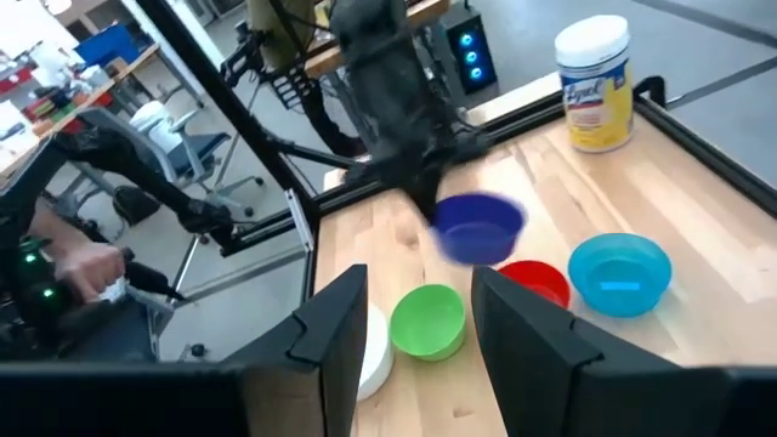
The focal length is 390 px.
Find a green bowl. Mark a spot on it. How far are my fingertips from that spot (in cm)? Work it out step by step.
Where the fingertips would meet: pixel (425, 284), depth ~ 10.9 cm
Green bowl: pixel (427, 317), depth ~ 62.8 cm
Ahead = object depth - fingertip depth = 62.8 - 10.9 = 51.9 cm
Right of the fingertips ~ 5.4 cm
Down from the fingertips ~ 14.1 cm
Distance = sqrt(ahead**2 + right**2 + down**2) = sqrt(51.9**2 + 5.4**2 + 14.1**2) = 54.1 cm
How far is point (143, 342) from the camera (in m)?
1.44
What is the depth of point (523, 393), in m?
0.07
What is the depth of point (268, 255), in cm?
243.0
